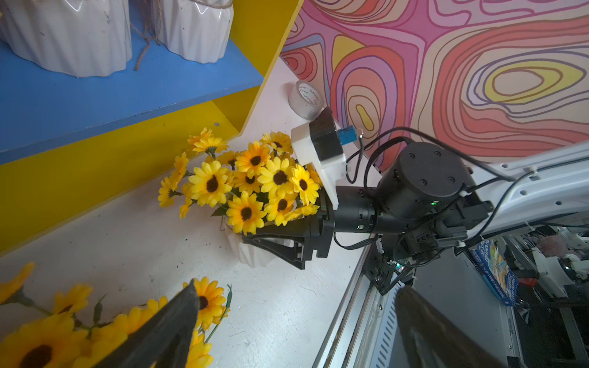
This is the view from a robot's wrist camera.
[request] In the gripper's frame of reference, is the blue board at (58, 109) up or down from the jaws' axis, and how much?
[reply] Shift 61 mm up.
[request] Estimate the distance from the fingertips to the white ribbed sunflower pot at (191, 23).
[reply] The gap is 285 mm.
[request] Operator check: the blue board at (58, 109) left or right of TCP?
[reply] Left, judging by the image.
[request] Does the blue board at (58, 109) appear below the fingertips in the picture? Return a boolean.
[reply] False.
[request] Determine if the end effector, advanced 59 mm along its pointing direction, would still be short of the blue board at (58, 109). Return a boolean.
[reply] true
